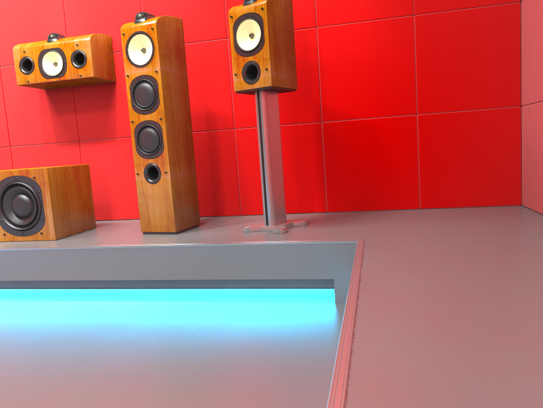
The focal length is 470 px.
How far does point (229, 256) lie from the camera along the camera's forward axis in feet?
6.38

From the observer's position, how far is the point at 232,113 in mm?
2672

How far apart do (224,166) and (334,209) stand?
68 cm

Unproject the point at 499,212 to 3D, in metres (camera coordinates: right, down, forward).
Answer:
(1.09, 0.04, 2.26)

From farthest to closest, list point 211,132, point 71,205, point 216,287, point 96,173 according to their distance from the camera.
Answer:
point 96,173
point 211,132
point 71,205
point 216,287

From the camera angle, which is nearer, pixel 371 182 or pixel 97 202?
pixel 371 182

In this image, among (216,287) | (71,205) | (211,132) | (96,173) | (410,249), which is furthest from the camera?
(96,173)

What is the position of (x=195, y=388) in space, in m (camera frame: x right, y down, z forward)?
(-0.21, 0.50, 1.27)

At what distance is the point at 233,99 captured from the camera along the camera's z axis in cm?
266

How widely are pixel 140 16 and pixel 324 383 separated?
1.80 metres

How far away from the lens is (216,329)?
1685mm

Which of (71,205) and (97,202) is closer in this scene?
(71,205)

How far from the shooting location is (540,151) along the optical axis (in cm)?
210

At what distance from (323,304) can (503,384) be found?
1174 mm

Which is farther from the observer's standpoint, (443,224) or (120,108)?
(120,108)

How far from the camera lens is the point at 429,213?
2.37 meters

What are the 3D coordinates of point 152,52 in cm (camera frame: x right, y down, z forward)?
(-55, -70, 216)

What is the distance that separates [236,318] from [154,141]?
0.95 metres

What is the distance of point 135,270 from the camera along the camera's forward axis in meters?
2.05

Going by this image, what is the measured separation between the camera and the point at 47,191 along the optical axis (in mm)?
2292

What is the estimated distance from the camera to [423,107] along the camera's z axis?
245cm

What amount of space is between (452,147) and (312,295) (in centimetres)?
112

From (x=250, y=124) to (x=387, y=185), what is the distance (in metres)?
0.83
